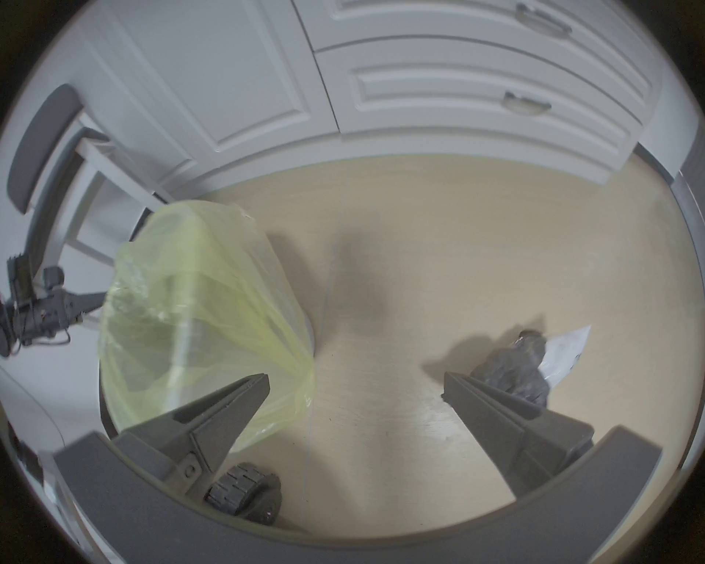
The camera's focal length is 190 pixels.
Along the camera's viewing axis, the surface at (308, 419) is 26.7 cm out.
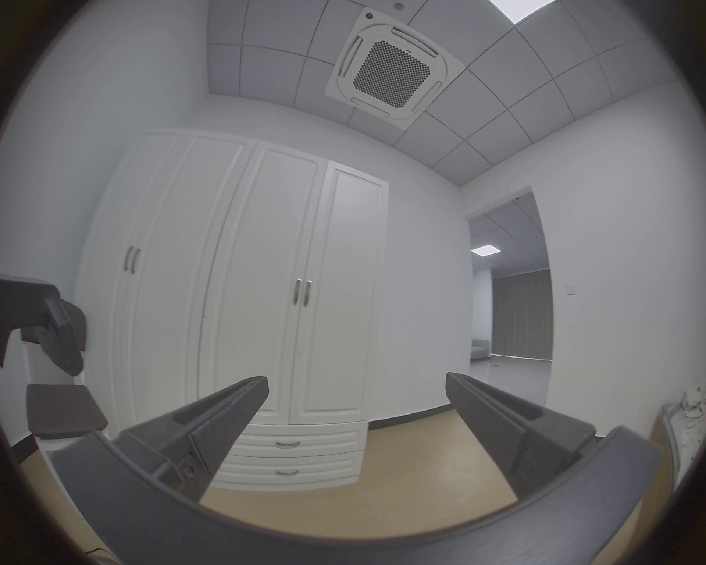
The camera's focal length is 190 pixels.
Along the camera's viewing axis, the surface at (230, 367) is 65.6 cm out.
